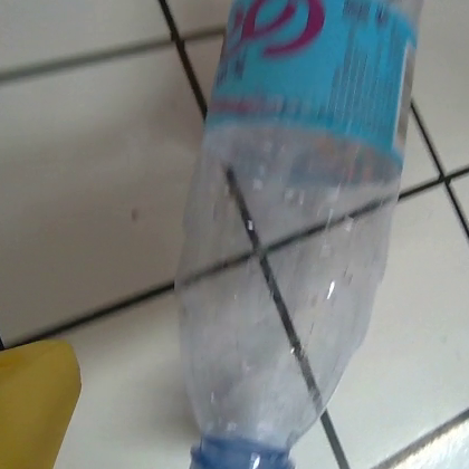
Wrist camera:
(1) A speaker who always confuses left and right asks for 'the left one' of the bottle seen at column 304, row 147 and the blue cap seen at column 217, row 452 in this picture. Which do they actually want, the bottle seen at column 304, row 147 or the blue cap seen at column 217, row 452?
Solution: The bottle
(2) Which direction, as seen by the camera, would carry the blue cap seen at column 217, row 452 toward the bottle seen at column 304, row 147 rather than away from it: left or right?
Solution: Right
